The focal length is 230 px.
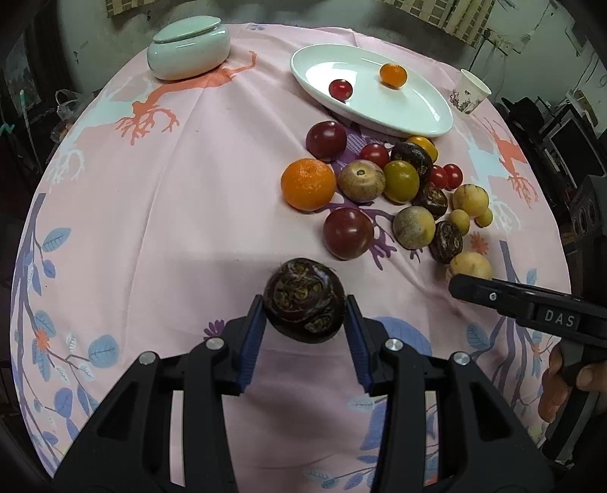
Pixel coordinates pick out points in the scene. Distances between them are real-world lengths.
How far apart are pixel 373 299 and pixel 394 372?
0.387 feet

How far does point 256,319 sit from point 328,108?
25.8cm

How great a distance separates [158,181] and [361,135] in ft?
0.741

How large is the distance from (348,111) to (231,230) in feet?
0.570

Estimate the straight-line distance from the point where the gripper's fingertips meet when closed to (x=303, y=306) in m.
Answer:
0.028

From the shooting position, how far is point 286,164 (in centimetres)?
21.4

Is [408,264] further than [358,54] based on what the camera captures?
No

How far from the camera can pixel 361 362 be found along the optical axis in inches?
3.04

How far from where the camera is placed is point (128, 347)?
0.130 meters

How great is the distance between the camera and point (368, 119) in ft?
0.715

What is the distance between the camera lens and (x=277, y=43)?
308 mm

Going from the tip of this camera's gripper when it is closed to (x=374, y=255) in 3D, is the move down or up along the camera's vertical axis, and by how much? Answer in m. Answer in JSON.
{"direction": "up", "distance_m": 0.022}

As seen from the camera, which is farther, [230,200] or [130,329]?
[230,200]

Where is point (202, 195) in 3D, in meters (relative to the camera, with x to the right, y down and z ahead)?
(-0.089, -0.041, 0.189)

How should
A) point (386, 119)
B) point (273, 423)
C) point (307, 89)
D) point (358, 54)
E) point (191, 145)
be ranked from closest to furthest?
point (273, 423)
point (191, 145)
point (307, 89)
point (386, 119)
point (358, 54)

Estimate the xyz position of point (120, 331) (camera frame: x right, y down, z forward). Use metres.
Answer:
(-0.146, 0.072, 0.133)

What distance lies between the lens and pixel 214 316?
15.6 cm

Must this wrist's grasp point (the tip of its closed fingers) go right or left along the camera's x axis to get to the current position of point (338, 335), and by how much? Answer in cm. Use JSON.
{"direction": "right", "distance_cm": 2.7}

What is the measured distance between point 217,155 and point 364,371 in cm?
21.5

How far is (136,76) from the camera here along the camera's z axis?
0.248 m

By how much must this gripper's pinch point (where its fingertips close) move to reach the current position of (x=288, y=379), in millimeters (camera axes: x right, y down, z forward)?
(-11, 65, 16)

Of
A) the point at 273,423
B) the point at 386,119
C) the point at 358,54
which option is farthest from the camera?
the point at 358,54

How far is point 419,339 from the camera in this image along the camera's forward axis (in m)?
0.170

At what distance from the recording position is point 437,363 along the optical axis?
69mm

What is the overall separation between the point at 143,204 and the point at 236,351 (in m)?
0.174

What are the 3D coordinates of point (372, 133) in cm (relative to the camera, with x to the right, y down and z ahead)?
(8.4, -13.1, 25.4)

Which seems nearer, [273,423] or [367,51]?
[273,423]
